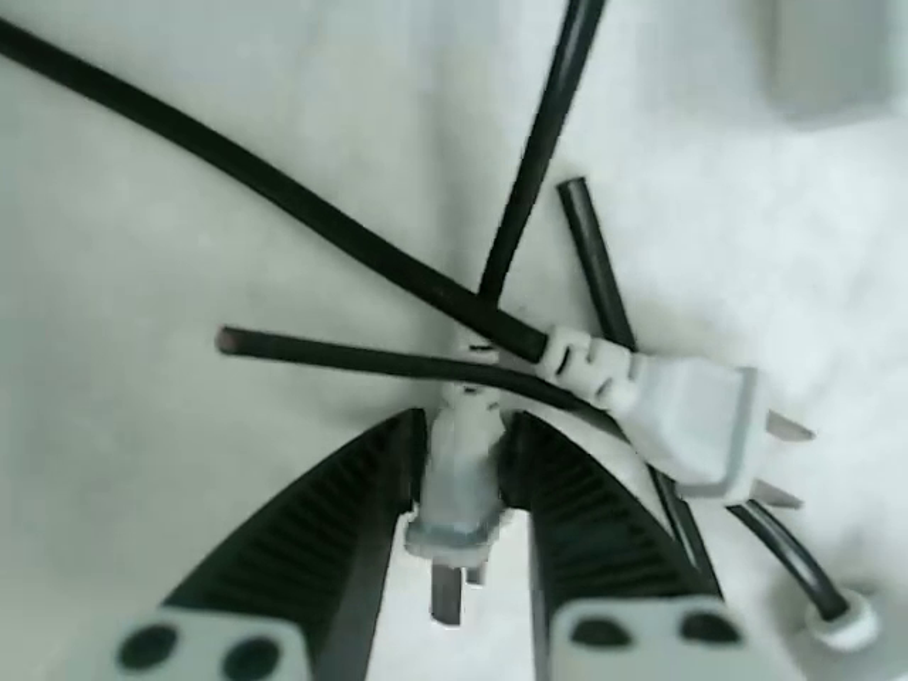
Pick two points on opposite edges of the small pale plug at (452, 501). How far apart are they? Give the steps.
Real span ~ 1.5 cm
Endpoints: (420, 494), (503, 514)
Apparent span = sqrt((503 - 420)**2 + (514 - 494)**2) = 85 px
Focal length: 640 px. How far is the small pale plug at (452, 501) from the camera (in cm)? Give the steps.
Depth = focal length * real span / apparent span = 640 * 1.5 / 85 = 11.3 cm
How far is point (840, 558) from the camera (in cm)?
13.5
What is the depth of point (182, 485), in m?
0.136
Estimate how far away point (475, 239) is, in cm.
11.4
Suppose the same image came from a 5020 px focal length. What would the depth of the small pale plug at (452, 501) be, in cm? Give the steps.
Depth = focal length * real span / apparent span = 5020 * 1.5 / 85 = 88.6 cm
